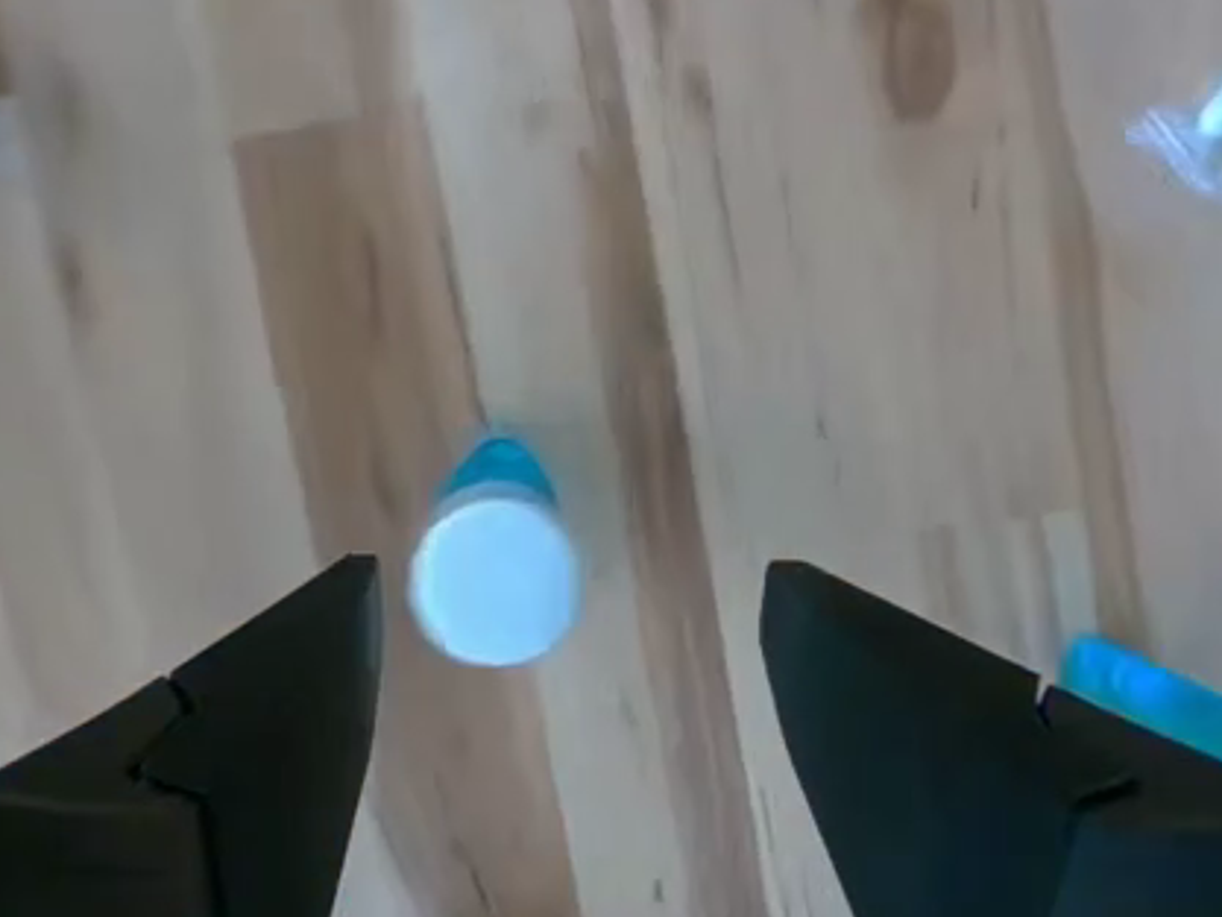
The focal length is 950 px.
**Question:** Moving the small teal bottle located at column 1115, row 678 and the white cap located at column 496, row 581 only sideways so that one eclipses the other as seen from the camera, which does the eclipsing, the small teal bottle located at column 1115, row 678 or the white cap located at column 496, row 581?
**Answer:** The white cap

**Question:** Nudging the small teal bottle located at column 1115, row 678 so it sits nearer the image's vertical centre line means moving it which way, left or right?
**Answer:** Left

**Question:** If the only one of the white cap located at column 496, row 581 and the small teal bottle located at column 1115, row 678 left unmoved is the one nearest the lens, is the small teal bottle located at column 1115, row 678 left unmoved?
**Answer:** No

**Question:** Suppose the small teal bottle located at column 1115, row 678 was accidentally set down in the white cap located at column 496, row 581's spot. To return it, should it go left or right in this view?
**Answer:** Right

